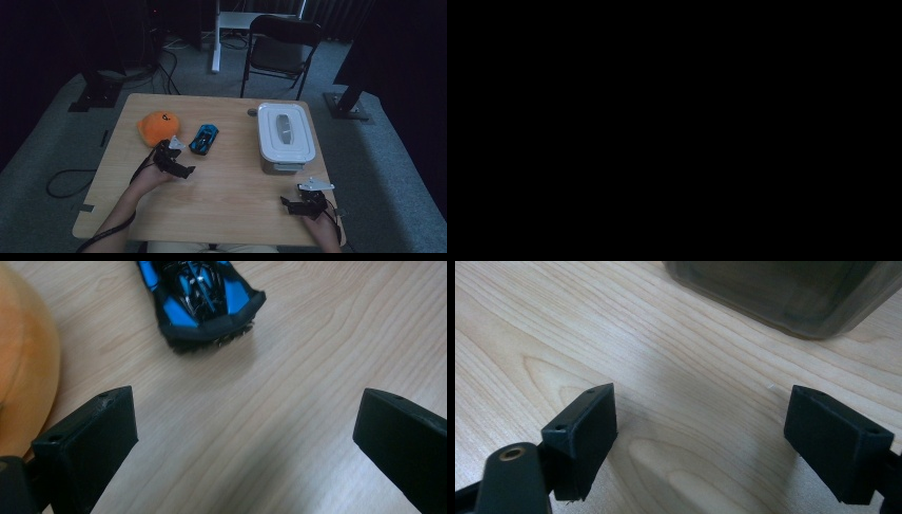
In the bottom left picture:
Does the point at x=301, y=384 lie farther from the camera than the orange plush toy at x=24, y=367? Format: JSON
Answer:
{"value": true}
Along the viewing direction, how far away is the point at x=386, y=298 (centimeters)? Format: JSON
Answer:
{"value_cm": 17.8}
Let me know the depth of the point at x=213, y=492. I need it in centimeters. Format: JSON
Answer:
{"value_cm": 12.9}
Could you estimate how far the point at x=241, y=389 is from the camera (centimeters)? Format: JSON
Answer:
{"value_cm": 15.2}
